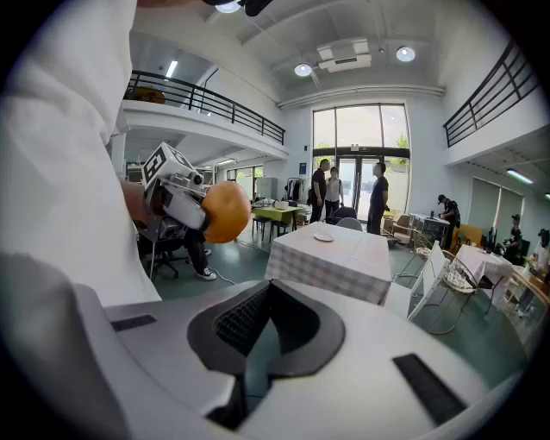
Q1. Give the depth of the spot at pixel (233, 159) relative to the camera. No need to be exact. Spell it out.
A1. Sixteen feet

Q2. The food closer than 0.2 feet to the lens? Reply YES or NO. Write "n/a" for anything that's not in the picture.
A2. NO

